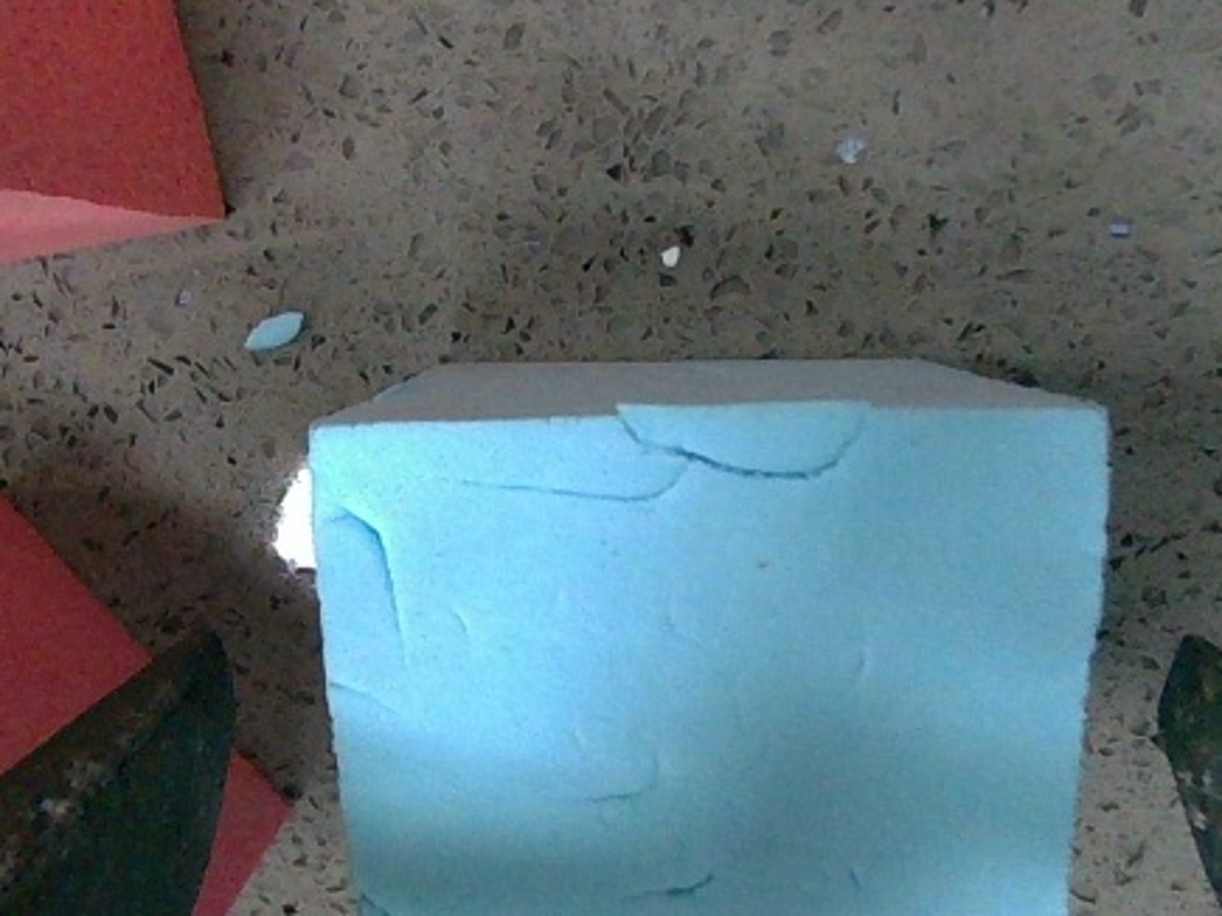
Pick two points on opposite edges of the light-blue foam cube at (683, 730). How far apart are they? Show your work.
Actual size ~ 5.9 cm
Edge pixels: (335, 720), (1079, 742)
Size in pixels = sqrt((1079 - 335)**2 + (742 - 720)**2) = 744 px
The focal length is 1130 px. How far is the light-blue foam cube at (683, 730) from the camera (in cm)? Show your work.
Depth = focal length * actual size / size in pixels = 1130 * 5.9 / 744 = 9.0 cm
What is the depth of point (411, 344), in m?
0.143
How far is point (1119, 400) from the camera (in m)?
0.142
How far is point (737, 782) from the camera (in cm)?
8.9
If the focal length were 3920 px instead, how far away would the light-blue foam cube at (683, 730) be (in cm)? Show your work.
Depth = focal length * actual size / size in pixels = 3920 * 5.9 / 744 = 31.1 cm
